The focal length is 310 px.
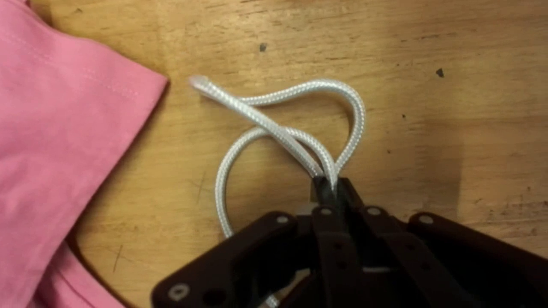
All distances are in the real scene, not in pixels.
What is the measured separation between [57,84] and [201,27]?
74 millimetres

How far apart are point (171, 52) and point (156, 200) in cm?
8.3

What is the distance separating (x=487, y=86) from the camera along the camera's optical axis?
0.529 feet

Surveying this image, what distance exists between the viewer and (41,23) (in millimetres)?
151

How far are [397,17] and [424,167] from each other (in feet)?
0.259

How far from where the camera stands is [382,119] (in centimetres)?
16.7

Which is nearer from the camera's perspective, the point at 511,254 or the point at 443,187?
the point at 511,254

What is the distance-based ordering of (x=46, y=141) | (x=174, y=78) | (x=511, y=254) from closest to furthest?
(x=511, y=254) < (x=46, y=141) < (x=174, y=78)

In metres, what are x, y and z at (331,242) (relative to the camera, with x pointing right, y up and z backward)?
(0.018, -0.027, -0.099)

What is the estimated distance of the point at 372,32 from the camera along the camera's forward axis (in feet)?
0.528

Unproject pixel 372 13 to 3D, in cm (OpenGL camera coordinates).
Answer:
(4.9, 7.3, -15.9)

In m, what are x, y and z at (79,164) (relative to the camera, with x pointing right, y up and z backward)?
(-0.097, -0.004, -0.155)

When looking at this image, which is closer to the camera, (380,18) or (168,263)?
(380,18)

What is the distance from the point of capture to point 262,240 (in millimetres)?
107

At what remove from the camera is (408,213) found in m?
0.173

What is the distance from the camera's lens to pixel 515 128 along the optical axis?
16.4cm

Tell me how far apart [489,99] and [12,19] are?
0.767ft

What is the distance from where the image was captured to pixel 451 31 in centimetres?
15.8

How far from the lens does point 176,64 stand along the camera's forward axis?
0.168 metres

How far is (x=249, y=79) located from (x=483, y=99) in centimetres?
12.2

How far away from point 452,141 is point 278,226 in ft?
0.364

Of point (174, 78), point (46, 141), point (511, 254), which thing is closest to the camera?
point (511, 254)

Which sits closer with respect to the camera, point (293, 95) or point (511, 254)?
point (511, 254)
